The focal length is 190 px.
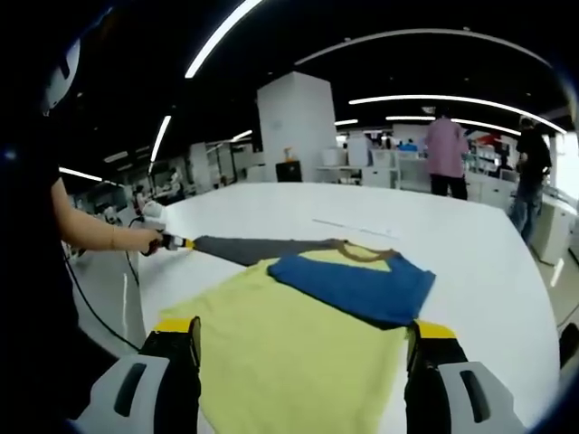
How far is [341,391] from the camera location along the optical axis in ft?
0.480

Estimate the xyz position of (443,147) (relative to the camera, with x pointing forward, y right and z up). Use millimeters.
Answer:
(1277, 1317, 789)

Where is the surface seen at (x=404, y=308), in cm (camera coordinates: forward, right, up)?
(23.0, 14.8, -10.8)

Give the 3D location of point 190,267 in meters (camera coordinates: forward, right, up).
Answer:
(0.428, -0.282, -0.087)

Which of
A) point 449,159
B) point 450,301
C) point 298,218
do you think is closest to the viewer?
point 450,301

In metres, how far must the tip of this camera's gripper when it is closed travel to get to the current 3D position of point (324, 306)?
0.159

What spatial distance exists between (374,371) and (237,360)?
16.6 centimetres

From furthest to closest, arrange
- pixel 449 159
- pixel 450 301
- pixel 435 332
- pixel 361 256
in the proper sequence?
pixel 449 159, pixel 361 256, pixel 450 301, pixel 435 332

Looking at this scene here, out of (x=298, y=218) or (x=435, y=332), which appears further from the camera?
(x=298, y=218)

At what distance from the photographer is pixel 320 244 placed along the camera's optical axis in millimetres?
465

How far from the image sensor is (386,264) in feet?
1.137

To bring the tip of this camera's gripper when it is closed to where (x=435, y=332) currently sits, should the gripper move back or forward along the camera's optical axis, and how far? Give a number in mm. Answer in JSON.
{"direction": "back", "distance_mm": 52}

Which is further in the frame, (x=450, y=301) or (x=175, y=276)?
(x=175, y=276)

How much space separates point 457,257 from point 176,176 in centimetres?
604.8

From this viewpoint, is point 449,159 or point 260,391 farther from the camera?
point 449,159

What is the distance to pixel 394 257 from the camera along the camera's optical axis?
1.185ft

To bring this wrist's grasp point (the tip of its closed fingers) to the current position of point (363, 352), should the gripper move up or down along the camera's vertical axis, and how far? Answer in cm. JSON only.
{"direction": "down", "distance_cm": 8.7}

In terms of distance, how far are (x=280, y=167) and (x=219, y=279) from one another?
2.760 m

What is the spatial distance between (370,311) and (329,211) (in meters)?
0.507

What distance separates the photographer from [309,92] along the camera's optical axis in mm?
2681

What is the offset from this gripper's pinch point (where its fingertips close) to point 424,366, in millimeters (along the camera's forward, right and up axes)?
(-72, 43, -3)

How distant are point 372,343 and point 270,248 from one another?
0.339m

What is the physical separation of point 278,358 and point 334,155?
277.5 centimetres

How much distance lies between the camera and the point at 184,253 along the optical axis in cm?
50.7

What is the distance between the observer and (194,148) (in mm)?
4770

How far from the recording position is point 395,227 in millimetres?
510

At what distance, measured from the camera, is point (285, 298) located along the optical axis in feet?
0.987
